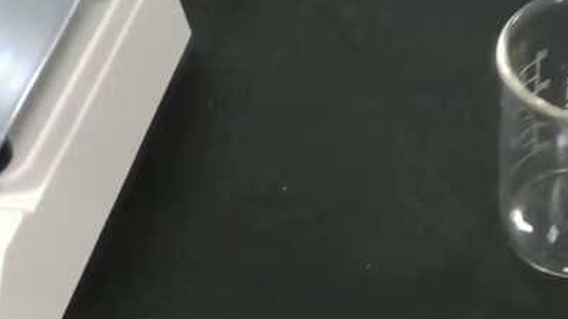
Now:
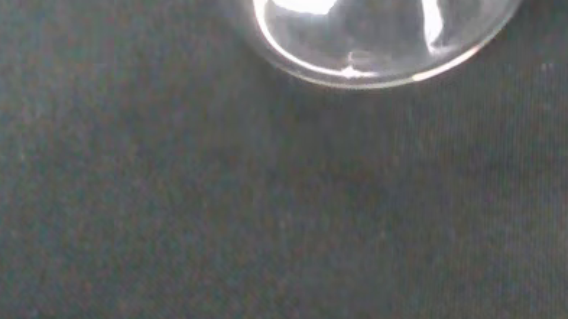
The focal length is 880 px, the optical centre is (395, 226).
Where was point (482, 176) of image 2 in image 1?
out of view
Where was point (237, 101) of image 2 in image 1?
[516, 279]
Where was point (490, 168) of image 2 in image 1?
out of view
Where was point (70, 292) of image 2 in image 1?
out of view
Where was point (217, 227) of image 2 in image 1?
out of view
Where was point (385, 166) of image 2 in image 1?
out of view
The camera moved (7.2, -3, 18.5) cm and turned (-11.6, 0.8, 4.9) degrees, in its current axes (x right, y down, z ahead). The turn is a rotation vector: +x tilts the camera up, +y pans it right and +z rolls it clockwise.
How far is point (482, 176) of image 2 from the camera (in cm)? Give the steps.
Same point in image 1: out of view, so can't triangulate
Estimated depth ~ 15.8 cm
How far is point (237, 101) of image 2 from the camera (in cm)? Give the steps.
Same point in image 1: (516, 279)
Lens distortion: small
With the camera's turn undone = (516, 279) rotated by (11.6, -0.8, -4.9) degrees = (501, 90)
Parallax in x = 501 - 237 = 264 px
Pixels from centre = 501 - 395 = 106 px
Depth = (focal length * move right - pixels from centre * move ahead) / parallax = (880 * 7.2 - 106 * 18.5) / 264 = (6336 - 1961) / 264 = 4375 / 264 = 16.6 cm
